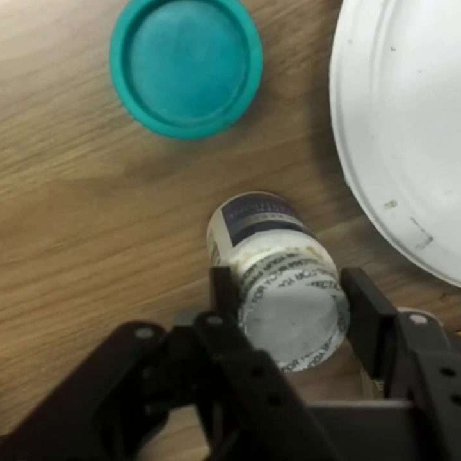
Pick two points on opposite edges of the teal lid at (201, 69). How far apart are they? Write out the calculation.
Physical size ≈ 5.0 cm
Edge pixels: (111, 69), (261, 69)
Apparent size = 261 - 111 = 150 px
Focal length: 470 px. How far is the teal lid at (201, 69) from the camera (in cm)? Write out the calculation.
Distance = focal length · physical size / apparent size = 470 · 5.0 / 150 = 15.7 cm
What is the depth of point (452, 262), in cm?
22.1
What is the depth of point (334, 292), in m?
0.15
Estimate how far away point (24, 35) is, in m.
0.20
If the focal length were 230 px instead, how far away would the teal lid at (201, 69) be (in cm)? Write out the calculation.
Distance = focal length · physical size / apparent size = 230 · 5.0 / 150 = 7.7 cm
